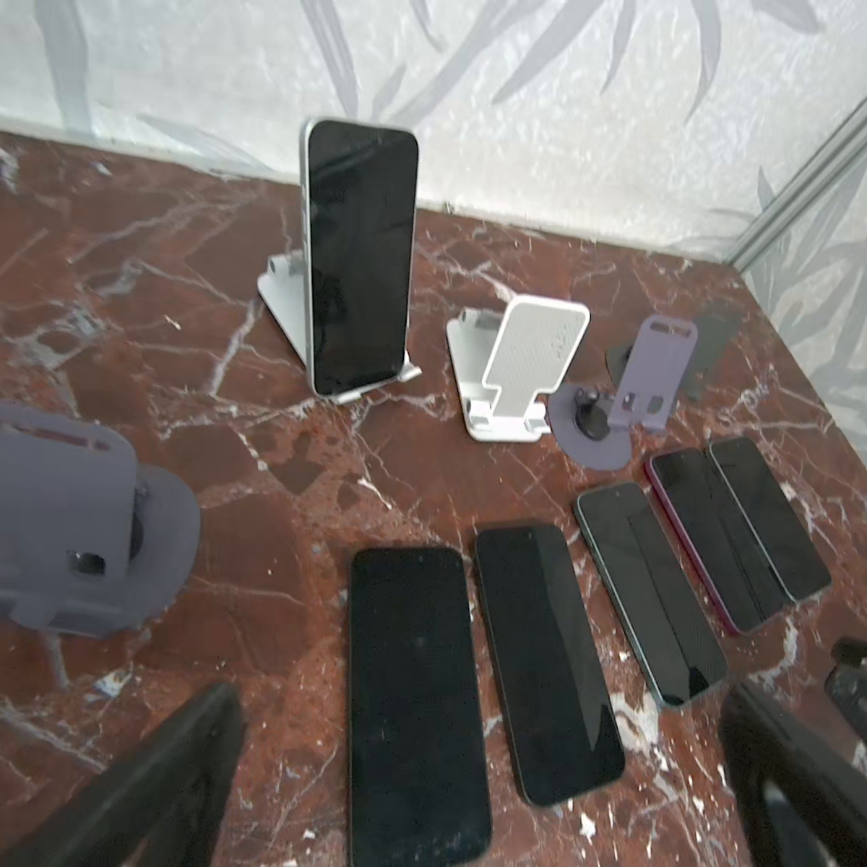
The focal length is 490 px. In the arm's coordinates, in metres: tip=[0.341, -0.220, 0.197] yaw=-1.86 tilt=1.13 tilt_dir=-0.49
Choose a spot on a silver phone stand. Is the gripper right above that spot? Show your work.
Silver phone stand: pixel (279, 298)
Going straight down, the gripper lands at: (320, 771)
Error right in the image ≈ -0.080 m
Error up in the image ≈ 0.266 m
Image right, in the arm's axes = (cos(yaw), sin(yaw)) = (cos(-1.86), sin(-1.86)) = (-0.285, -0.958)
Image up, in the arm's axes = (-sin(yaw), cos(yaw)) = (0.958, -0.285)
Move = error right × image right + error up × image up = -0.080 × (-0.285, -0.958) + 0.266 × (0.958, -0.285) = (0.278, 0.001) m
Goal = tip + move = (0.341, -0.220) + (0.278, 0.001) = (0.619, -0.219) m
Distance to move = √(0.278² + 0.001²) = 0.278 m
Lined up (within 0.02 m)? 0.278 ≥ 0.02, so no
